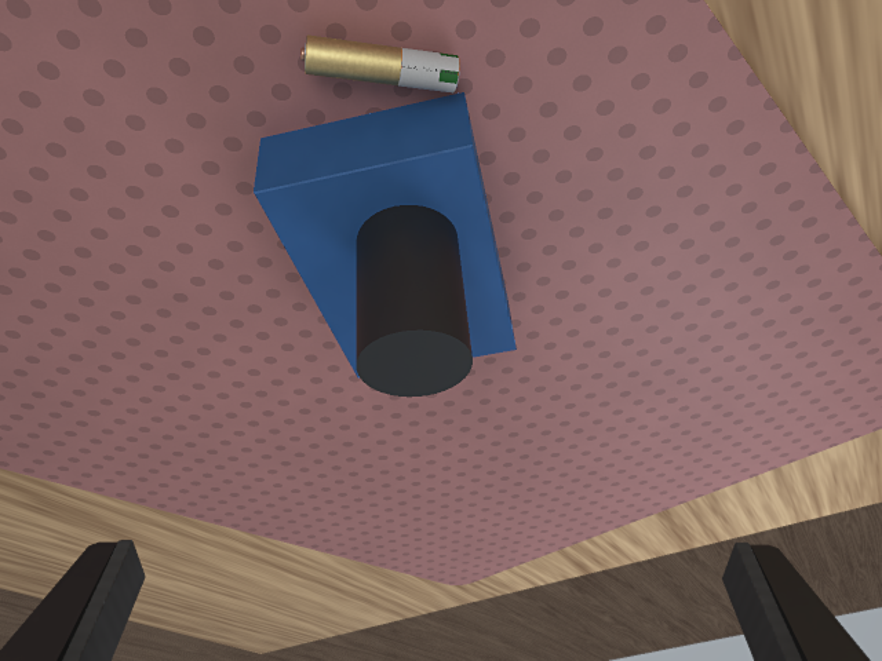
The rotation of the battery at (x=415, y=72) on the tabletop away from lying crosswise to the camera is 11 deg.
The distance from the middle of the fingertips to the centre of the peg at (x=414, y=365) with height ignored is 2 inches.
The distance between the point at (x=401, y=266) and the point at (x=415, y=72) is 2 inches.
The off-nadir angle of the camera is 53 deg.
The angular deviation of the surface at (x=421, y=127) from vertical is 0 deg.
